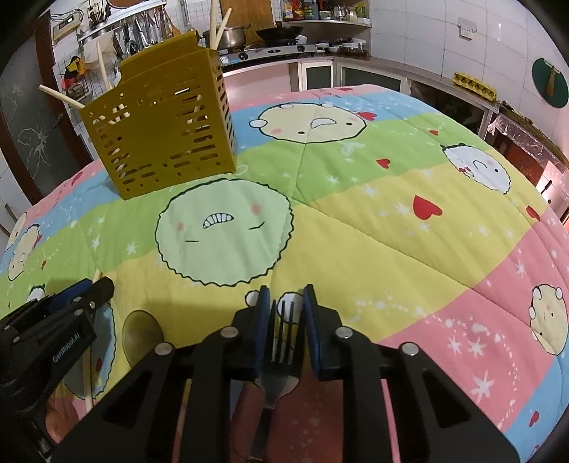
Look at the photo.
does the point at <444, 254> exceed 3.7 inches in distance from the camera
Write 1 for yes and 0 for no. 1
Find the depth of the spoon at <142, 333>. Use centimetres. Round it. 11 centimetres
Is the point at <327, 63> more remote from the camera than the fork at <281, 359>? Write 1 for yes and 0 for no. 1
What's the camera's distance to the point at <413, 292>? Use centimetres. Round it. 11 centimetres
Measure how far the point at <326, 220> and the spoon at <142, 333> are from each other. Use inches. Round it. 6 inches
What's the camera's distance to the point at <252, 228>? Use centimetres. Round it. 16 centimetres
